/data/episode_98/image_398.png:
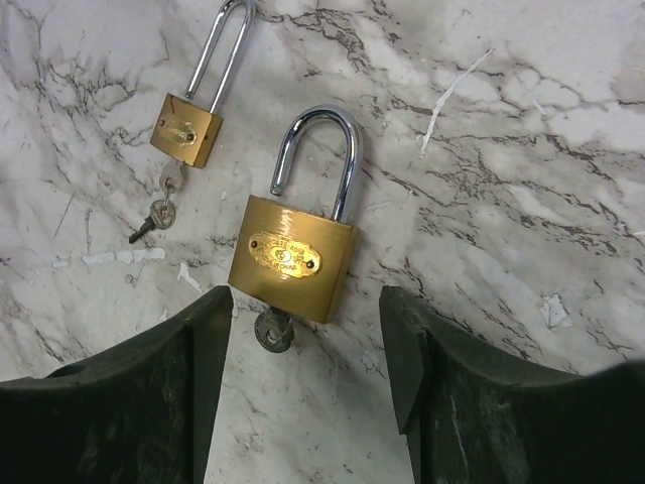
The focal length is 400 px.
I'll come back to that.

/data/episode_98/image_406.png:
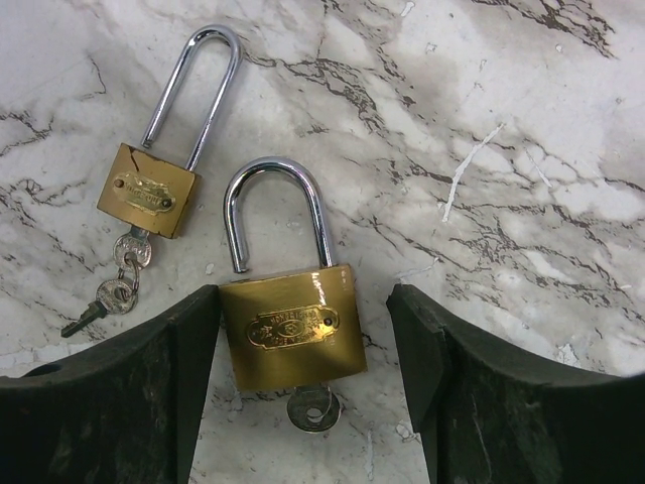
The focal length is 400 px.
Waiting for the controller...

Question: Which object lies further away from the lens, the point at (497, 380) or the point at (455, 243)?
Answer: point at (455, 243)

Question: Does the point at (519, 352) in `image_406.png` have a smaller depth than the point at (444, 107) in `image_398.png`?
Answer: yes

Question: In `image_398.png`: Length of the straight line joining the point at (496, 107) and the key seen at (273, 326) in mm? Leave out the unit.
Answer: 121

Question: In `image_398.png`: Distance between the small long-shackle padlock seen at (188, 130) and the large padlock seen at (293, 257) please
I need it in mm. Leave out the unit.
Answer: 79

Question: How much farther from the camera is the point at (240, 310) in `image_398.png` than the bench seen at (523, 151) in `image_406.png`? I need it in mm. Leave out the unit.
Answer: 33

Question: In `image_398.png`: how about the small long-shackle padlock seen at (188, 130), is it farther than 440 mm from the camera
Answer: no

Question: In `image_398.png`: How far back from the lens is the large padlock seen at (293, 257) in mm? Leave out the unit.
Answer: 154

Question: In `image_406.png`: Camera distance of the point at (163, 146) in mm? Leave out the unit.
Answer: 151

